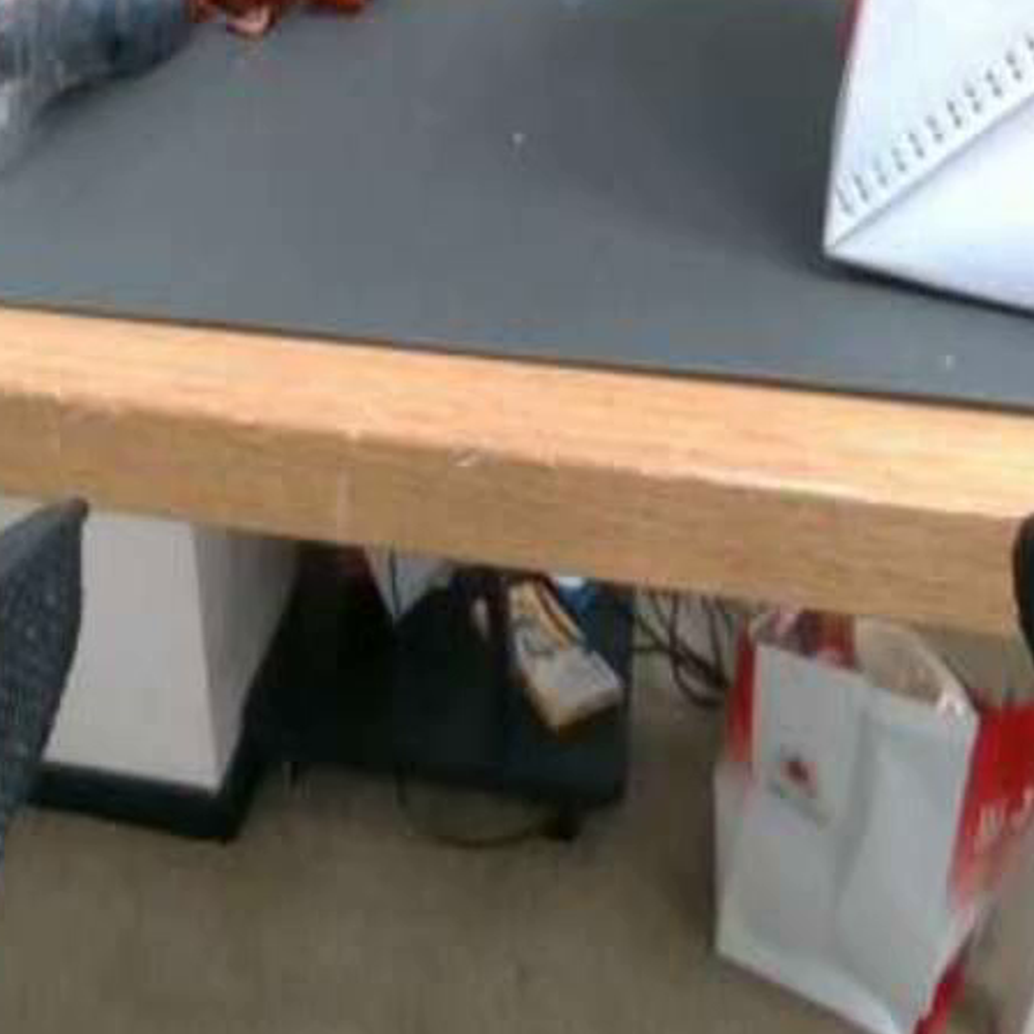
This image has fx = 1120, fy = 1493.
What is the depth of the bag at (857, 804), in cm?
98.4
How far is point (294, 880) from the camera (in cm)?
121.6
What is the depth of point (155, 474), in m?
0.251
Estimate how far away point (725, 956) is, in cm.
115.1
